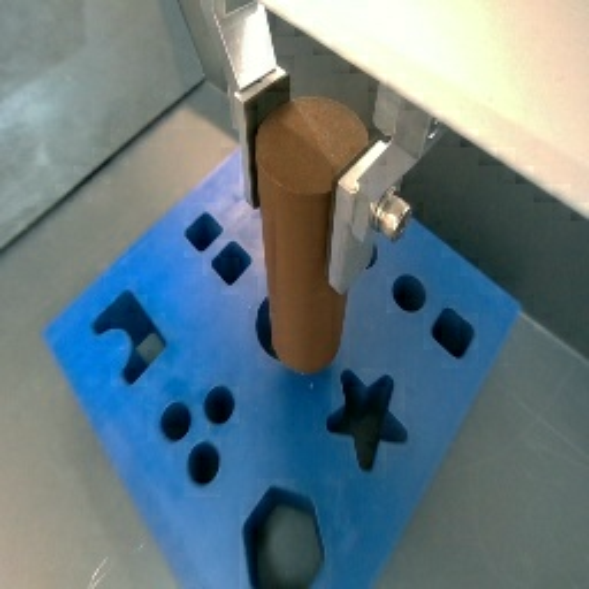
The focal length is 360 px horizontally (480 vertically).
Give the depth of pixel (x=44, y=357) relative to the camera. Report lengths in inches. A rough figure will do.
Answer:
11 inches, roughly.
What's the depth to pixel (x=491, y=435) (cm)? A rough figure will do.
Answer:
25 centimetres from the camera.
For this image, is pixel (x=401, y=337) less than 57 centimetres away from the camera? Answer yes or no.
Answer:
Yes
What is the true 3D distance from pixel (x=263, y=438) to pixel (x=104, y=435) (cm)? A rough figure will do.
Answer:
Straight line: 9 centimetres.
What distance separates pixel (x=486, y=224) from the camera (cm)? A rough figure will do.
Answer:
Close to 28 centimetres.
